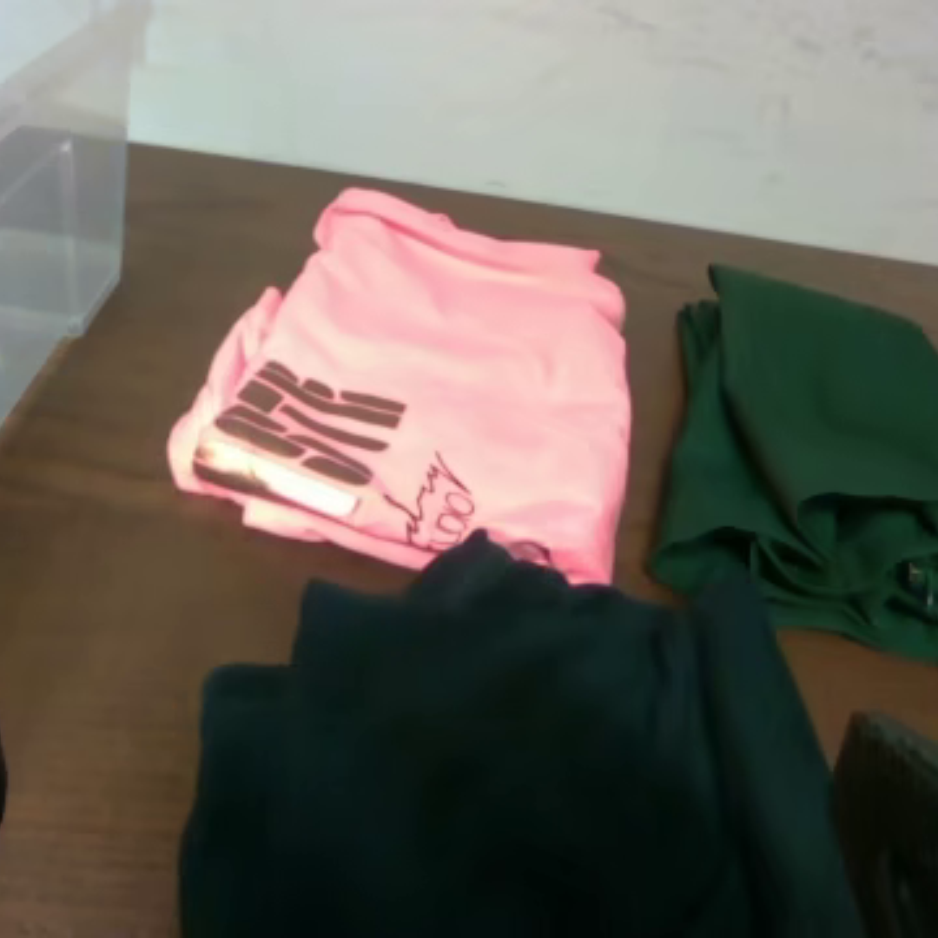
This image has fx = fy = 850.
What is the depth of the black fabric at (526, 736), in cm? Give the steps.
Real span ≈ 17.5 cm
Opposite edges: (204, 736), (811, 736)
Apparent span = 811 − 204 = 607 px
Depth = focal length × real span ÷ apparent span = 850 × 17.5 ÷ 607 = 24.5 cm
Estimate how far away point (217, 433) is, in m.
0.318
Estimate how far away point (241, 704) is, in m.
0.254
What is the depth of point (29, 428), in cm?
34.5
